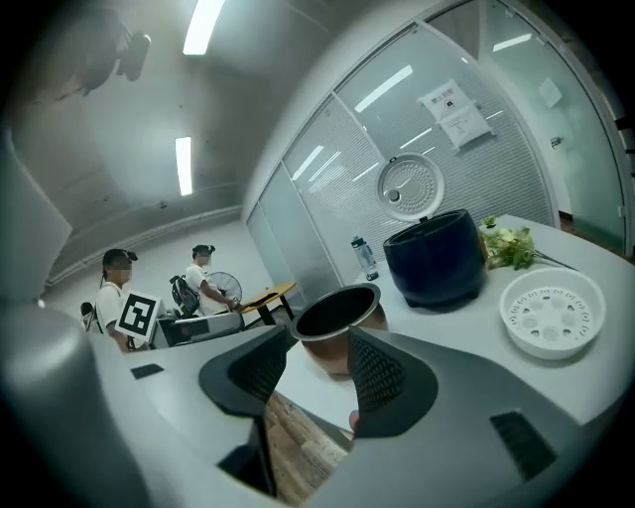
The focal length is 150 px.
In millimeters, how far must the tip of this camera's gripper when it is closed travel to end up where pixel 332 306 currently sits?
353

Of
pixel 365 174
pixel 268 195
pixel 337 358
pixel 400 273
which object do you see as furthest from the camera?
pixel 268 195

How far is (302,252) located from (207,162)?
2.637 metres

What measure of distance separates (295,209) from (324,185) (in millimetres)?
643

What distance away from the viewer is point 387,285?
2.108 ft

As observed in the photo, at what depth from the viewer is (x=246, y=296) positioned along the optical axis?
320.1 centimetres

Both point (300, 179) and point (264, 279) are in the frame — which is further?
point (264, 279)

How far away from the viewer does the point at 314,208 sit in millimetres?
1815

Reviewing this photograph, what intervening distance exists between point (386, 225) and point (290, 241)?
1571 millimetres

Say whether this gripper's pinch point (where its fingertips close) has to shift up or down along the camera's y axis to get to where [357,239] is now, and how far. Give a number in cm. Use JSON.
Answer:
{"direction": "up", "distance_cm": 12.8}

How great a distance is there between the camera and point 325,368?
0.921 ft

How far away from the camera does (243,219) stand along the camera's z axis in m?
3.521

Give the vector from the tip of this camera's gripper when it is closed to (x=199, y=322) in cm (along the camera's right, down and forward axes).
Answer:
(-14.8, 4.1, 5.4)

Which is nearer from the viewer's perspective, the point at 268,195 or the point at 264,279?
the point at 268,195

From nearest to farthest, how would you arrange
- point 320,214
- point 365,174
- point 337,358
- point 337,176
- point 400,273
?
point 337,358 < point 400,273 < point 365,174 < point 337,176 < point 320,214

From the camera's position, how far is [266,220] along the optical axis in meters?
2.754

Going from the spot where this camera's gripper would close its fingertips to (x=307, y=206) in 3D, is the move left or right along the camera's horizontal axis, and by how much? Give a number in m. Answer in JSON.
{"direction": "left", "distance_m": 0.103}

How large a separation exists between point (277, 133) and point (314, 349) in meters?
2.448

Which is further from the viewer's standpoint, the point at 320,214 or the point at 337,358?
the point at 320,214

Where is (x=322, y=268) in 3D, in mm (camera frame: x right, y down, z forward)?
(103, 212, 2088)

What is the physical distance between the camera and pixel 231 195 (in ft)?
10.549

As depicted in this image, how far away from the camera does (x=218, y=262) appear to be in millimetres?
3086

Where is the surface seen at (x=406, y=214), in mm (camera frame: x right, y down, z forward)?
(359, -153, 532)

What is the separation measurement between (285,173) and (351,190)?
3.567ft

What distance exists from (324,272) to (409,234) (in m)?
1.640

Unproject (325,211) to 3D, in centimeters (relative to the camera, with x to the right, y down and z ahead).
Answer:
(12.0, -48.3, 170.2)

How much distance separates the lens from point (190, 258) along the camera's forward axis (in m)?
2.800
